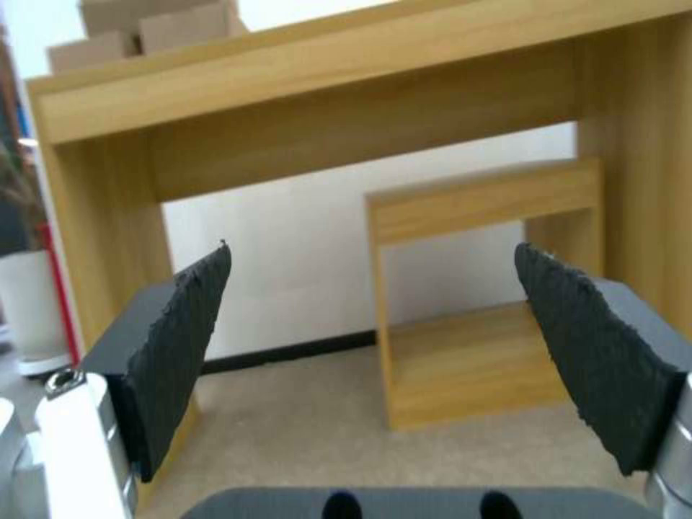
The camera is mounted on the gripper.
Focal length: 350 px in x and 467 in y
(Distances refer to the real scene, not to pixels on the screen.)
What's the as-the-crow-flies distance from the spot at pixel column 135, row 88 to the spot at pixel column 163, row 94?
approx 0.057 metres
Assess if the spot at pixel column 334, row 294 is at a larger distance from the camera than the spot at pixel column 365, row 432. Return a boolean.
true
What depth would a depth sensor at the camera report for the spot at pixel column 227, row 317?
It's roughly 1.476 metres from the lens.
what is distance of the spot at pixel column 135, row 88 to the camera
Its depth is about 0.717 metres.
am i right that the spot at pixel column 163, row 94 is further from camera than the spot at pixel column 515, row 298
Return a boolean.
false
